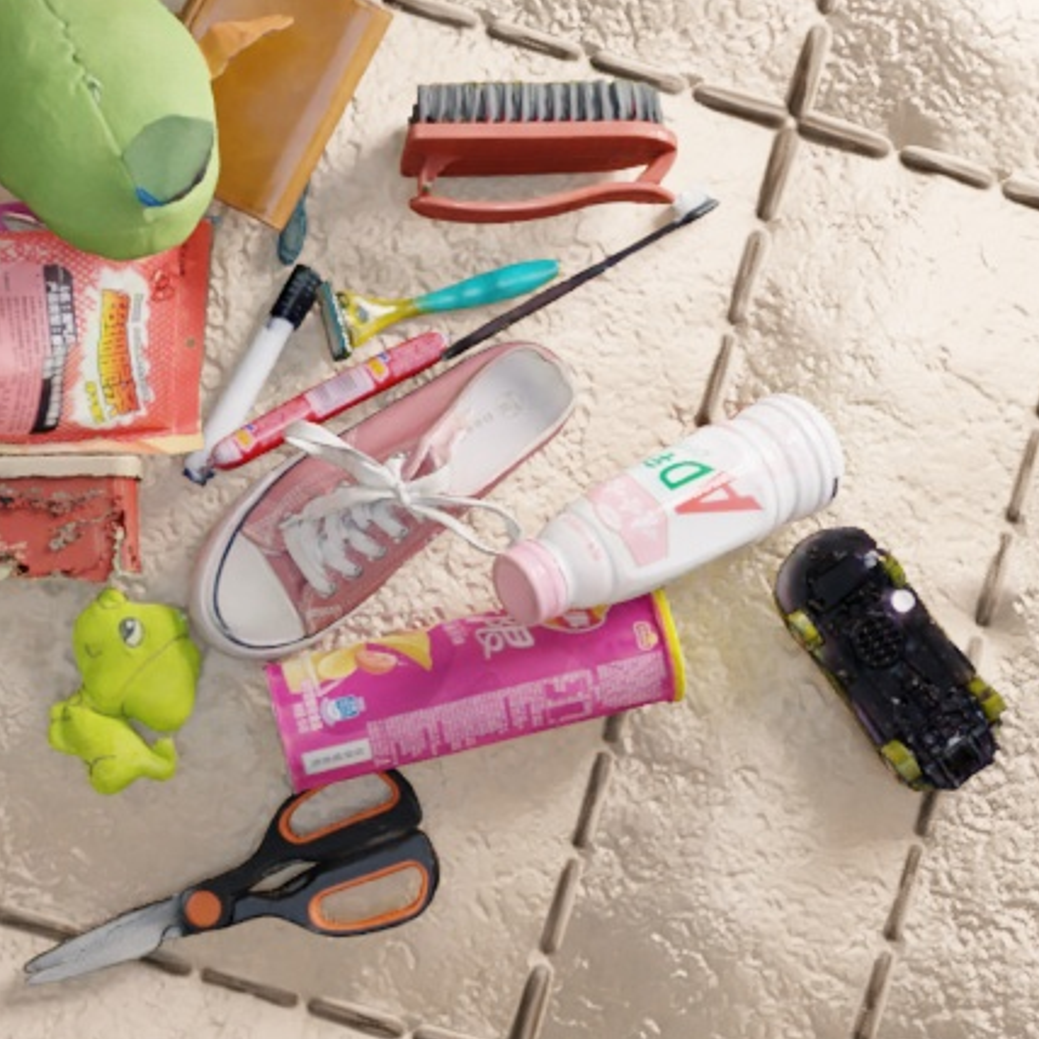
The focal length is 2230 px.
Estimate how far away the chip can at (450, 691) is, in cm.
116.1
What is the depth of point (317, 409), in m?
1.17
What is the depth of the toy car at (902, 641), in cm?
118.4
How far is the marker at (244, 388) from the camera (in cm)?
118.7
